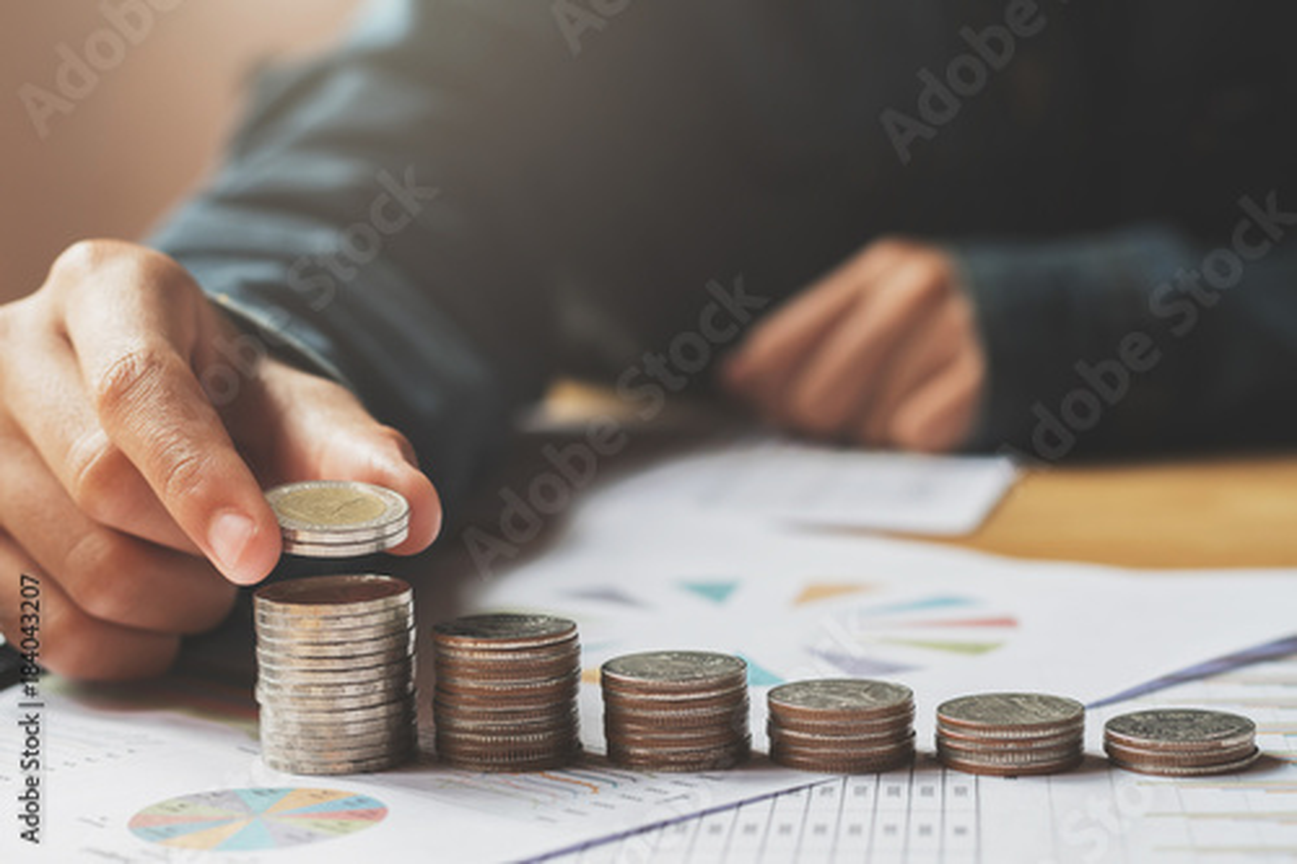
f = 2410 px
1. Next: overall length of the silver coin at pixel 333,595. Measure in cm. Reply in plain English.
At full length, the silver coin at pixel 333,595 measures close to 2.7 centimetres.
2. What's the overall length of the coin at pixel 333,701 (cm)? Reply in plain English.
The real-world length of the coin at pixel 333,701 comes to approximately 2.5 centimetres.
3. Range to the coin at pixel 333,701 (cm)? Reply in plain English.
The coin at pixel 333,701 sits 39.4 centimetres from the camera.
